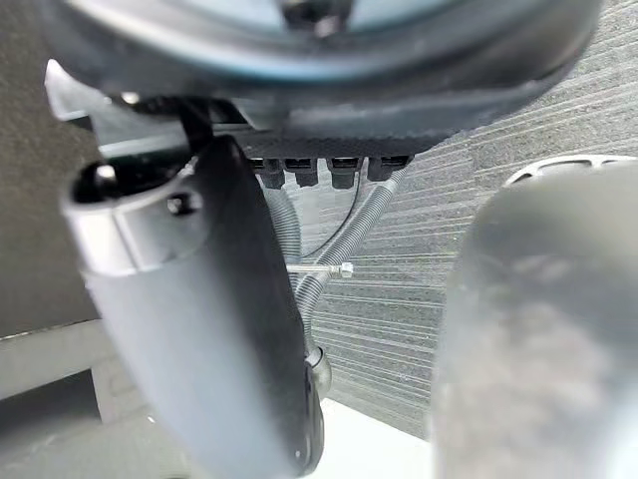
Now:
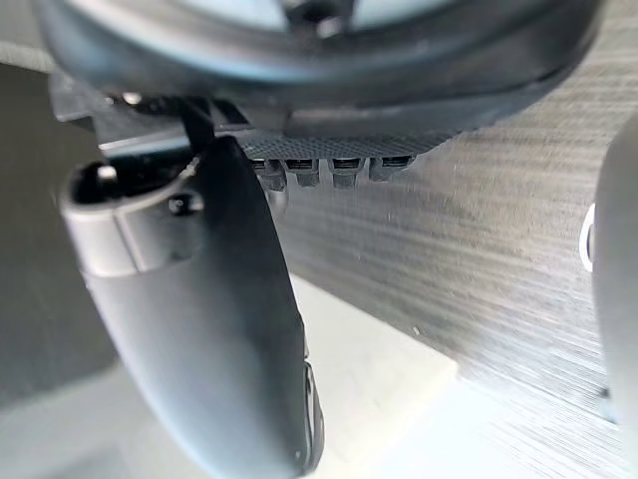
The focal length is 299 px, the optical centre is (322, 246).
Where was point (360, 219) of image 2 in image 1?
[394, 344]
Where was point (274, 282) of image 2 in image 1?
on the gripper
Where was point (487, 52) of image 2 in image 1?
on the gripper
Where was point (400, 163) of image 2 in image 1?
on the gripper
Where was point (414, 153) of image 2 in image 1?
on the gripper
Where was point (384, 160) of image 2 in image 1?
on the gripper
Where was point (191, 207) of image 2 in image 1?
on the gripper
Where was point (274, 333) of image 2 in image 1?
on the gripper
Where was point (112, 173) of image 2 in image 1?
on the gripper
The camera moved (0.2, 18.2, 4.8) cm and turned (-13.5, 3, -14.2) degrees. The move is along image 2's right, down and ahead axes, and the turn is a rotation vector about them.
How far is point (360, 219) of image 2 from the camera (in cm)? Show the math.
Same point in image 1: (394, 344)
Lens distortion: small
Without the rotation = (394, 344) rotated by (13.5, -3, 14.2) degrees = (358, 282)
Parallax in y = 282 - 219 = 63 px
Pixels from centre = 282 - 246 = 36 px
Depth = (focal length × move down - pixels from centre × move ahead) / parallax = (299 × 18.2 - 36 × 4.8) / 63 = (5441.8 - 172.8) / 63 = 5269 / 63 = 83.6 cm
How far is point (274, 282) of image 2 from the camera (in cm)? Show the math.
Same point in image 1: it moves with the camera, so can't triangulate
Depth by eye ≈ 6.7 cm
